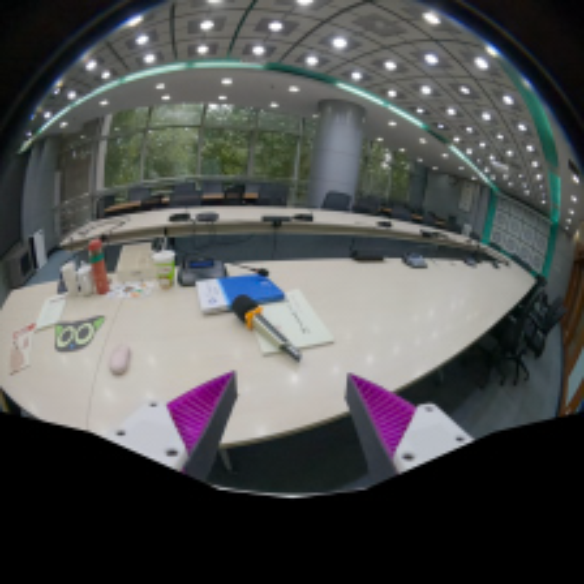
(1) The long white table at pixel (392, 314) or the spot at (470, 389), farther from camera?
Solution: spot at (470, 389)
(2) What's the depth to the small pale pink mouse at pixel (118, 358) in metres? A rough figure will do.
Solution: 0.4
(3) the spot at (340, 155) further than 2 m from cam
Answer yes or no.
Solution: yes
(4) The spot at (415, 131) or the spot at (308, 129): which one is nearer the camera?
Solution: spot at (415, 131)
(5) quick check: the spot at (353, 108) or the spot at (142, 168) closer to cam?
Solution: spot at (353, 108)
